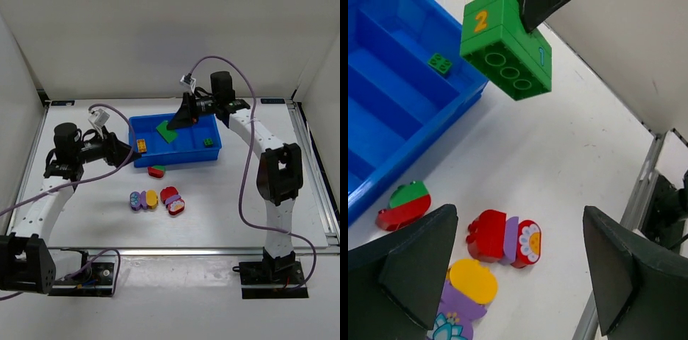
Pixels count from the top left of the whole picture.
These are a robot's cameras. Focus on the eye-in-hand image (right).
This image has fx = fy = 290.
Q1. fingertips—the blue tray at (351, 125) distance, in cm?
A1. 32.5 cm

Q2. If the gripper were to line up with the red brick at (491, 234), would it shift left or right?
A2. left

Q3. How far does the arm still need to advance before the fingertips are even with the red brick at (491, 234), in cm?
A3. 10.1 cm

